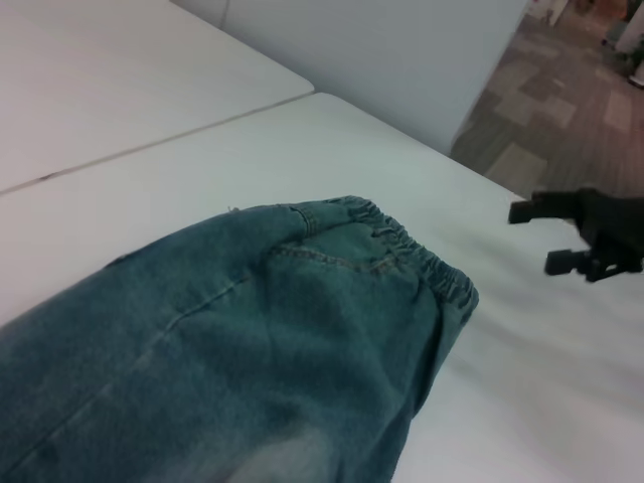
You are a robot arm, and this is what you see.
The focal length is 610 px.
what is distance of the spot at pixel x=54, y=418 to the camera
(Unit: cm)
29.3
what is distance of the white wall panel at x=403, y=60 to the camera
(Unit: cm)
81.9
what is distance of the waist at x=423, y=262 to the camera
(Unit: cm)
48.1
